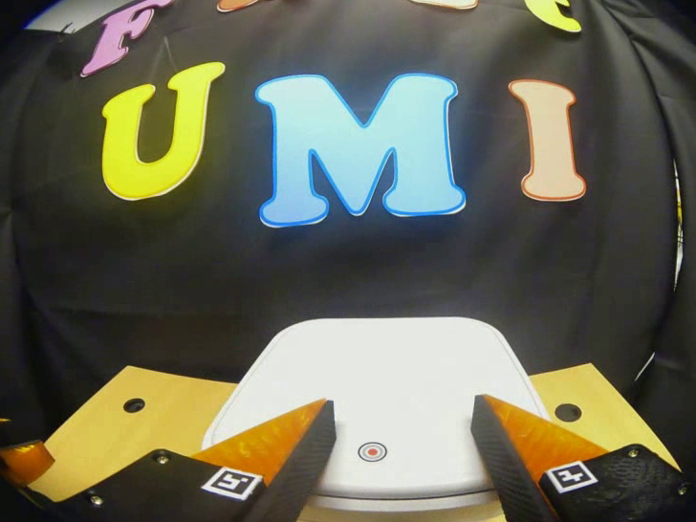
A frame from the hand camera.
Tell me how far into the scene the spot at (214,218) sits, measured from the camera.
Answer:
around 49.1 cm
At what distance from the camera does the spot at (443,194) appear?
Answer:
around 47.4 cm
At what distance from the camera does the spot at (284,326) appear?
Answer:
around 53.5 cm
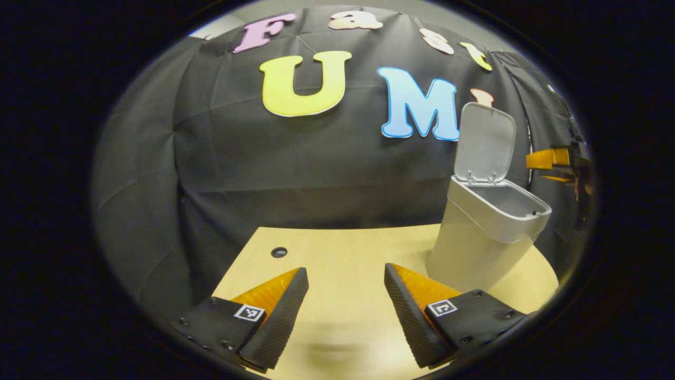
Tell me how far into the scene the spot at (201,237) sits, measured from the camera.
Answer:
around 77.3 cm
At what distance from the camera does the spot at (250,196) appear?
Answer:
around 67.6 cm
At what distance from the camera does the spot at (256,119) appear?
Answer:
around 55.3 cm
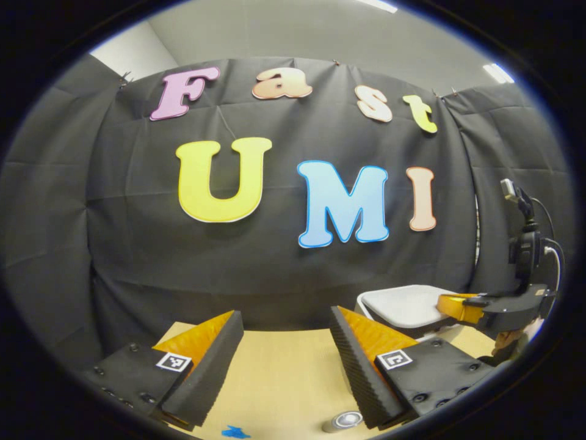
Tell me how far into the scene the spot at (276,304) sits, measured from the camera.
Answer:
around 67.8 cm
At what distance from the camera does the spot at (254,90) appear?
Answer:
around 66.1 cm
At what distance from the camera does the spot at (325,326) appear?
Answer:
around 69.7 cm
